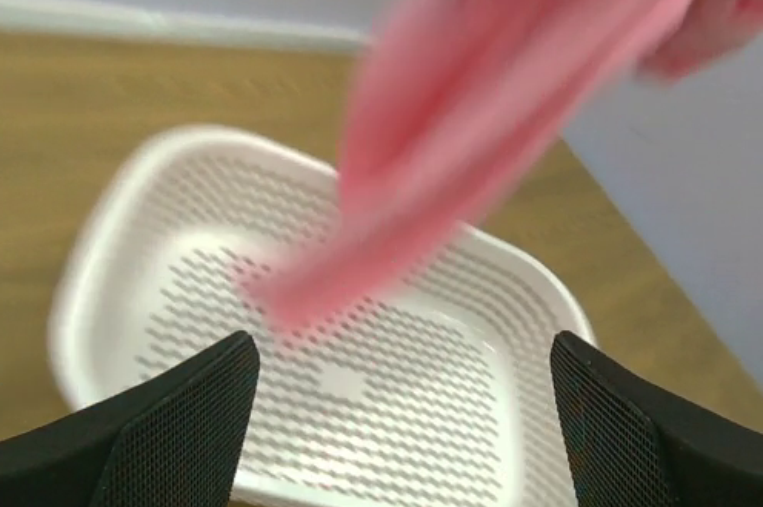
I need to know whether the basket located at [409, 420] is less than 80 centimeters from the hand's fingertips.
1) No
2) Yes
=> 2
